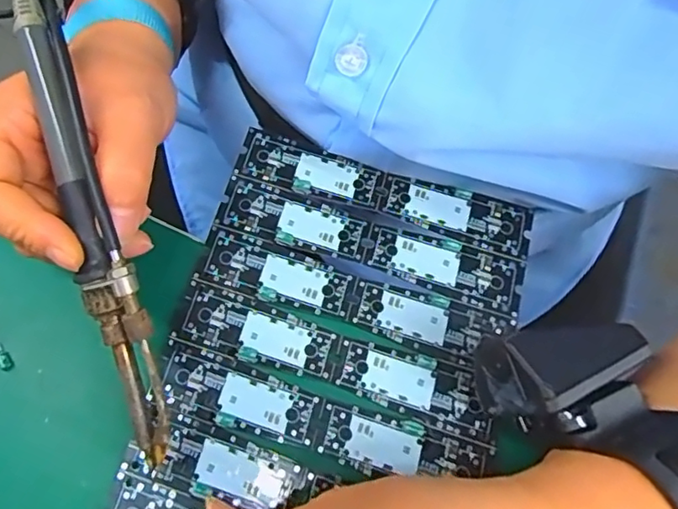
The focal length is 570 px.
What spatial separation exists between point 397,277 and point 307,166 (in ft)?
0.235

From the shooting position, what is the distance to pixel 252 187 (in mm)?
285

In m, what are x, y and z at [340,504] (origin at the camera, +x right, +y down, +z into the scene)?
(-0.001, 0.085, 0.205)

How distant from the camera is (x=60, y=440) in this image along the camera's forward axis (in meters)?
0.243

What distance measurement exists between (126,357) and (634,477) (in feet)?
0.584

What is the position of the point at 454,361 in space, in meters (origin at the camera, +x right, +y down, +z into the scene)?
(0.050, 0.047, 0.274)

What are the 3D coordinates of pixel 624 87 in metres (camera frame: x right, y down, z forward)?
(0.081, -0.049, 0.178)

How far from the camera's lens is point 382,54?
0.198 m

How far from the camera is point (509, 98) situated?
0.188m

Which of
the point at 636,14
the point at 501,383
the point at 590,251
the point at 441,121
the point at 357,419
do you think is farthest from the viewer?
the point at 590,251

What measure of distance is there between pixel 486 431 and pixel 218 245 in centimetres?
14.4

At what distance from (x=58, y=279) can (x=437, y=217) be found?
0.188 m

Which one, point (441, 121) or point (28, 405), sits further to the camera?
point (28, 405)

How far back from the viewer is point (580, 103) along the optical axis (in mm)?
183

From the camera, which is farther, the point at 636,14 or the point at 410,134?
the point at 410,134

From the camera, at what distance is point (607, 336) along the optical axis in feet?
0.813

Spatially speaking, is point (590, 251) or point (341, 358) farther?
point (590, 251)

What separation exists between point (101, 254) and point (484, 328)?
17.5 cm

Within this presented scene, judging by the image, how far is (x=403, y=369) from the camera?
26.9 cm

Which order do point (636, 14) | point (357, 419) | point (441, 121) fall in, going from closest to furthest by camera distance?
point (636, 14) < point (441, 121) < point (357, 419)

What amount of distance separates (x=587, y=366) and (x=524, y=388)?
0.029 metres

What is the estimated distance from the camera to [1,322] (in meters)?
0.250

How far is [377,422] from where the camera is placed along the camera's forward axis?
0.260 m
